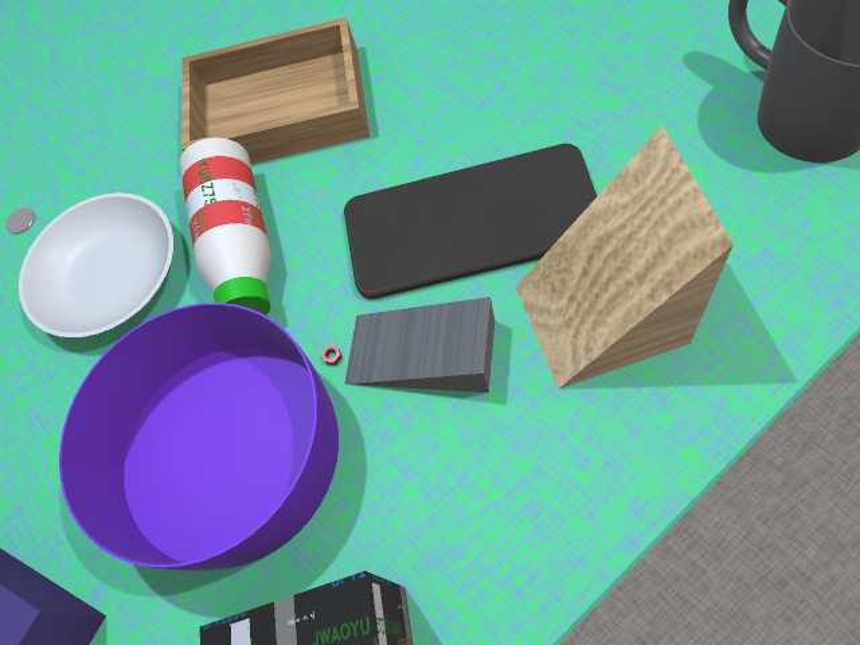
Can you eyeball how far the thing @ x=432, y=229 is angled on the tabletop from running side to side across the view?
10 deg
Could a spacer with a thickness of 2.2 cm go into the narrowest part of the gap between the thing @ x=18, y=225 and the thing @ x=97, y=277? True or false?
True
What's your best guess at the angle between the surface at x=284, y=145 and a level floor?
90 deg
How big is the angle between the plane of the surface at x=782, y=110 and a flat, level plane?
86 deg
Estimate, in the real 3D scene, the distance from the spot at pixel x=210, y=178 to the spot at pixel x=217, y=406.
13.4 cm
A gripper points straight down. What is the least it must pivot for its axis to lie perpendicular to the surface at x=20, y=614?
0 deg
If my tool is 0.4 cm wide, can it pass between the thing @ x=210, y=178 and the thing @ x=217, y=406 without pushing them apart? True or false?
True
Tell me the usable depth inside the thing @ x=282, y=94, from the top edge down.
2.3 cm
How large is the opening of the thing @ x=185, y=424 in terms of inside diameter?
12.9 cm
